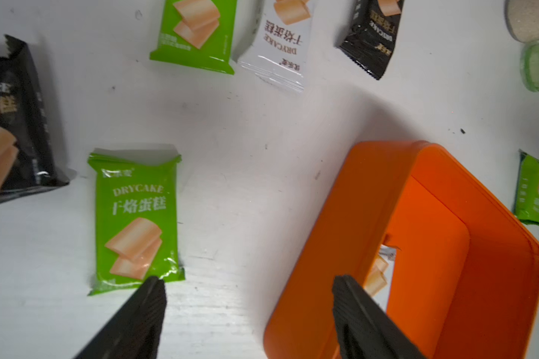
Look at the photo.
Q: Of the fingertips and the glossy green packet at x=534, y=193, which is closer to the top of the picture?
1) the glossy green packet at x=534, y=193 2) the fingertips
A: 1
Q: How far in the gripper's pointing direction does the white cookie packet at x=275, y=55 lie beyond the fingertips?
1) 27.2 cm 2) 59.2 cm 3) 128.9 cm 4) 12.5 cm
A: 4
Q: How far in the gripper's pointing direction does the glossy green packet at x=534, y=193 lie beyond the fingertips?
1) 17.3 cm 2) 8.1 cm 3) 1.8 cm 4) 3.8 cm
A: 1
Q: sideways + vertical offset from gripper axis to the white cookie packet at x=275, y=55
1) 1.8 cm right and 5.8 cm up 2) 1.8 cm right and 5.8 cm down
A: 1
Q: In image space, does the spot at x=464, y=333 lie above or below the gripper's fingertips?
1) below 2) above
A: 1
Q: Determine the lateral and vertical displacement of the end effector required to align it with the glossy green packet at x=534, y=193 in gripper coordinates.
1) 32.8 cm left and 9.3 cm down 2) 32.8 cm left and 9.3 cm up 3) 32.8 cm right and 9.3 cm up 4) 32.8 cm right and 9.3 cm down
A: 4
